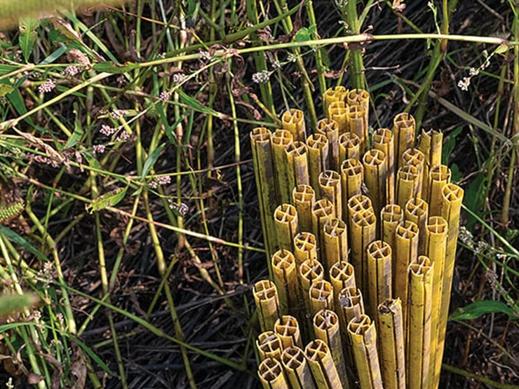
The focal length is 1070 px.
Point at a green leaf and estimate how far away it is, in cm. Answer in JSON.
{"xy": [482, 310], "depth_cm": 100.4}
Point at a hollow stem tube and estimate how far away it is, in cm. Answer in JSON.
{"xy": [418, 359], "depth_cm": 99.0}
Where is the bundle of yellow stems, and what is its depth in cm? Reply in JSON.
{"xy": [354, 293], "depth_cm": 89.3}
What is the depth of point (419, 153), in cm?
95.1
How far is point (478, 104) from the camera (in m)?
1.270
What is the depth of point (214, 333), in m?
1.228
